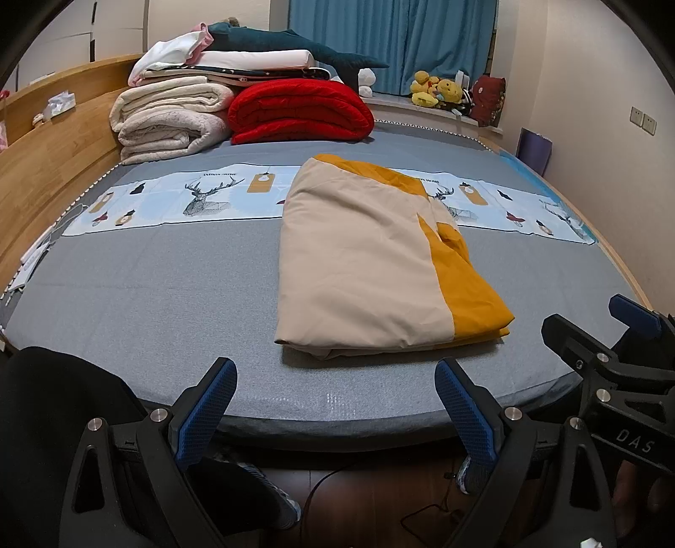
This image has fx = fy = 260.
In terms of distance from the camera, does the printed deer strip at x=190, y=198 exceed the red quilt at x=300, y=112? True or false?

false

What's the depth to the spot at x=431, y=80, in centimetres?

116.8

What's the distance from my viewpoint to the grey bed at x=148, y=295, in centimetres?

34.8

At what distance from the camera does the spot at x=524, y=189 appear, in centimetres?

80.0

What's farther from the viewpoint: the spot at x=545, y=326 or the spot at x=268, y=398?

spot at x=268, y=398

